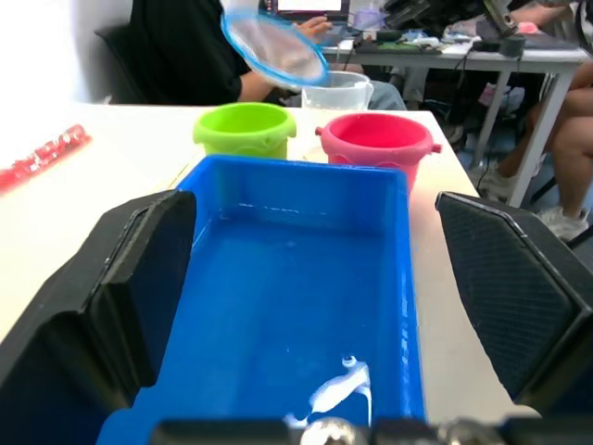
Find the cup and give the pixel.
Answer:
[338, 91]

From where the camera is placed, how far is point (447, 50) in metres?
1.085

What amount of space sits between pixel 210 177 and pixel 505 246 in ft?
1.003

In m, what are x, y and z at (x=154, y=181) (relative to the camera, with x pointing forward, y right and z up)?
(0.485, -0.190, 0.051)

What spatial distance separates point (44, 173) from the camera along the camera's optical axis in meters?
0.522

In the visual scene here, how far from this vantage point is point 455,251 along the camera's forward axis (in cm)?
9.0

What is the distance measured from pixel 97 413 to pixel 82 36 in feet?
3.976

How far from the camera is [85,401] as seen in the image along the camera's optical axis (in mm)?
59

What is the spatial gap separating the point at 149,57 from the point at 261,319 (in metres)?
0.929

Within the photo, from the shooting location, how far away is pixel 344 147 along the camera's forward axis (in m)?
0.348

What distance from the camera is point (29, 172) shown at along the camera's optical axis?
50.9cm

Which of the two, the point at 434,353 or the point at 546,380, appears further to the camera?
the point at 434,353

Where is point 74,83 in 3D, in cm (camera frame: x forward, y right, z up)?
(97.8, -60.3, 36.7)

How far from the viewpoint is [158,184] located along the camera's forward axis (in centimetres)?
47.5

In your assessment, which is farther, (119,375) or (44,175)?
(44,175)

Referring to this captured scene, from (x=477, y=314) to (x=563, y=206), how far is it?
5.261 ft

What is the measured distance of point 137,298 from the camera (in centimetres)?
6.1

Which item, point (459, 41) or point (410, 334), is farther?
point (459, 41)
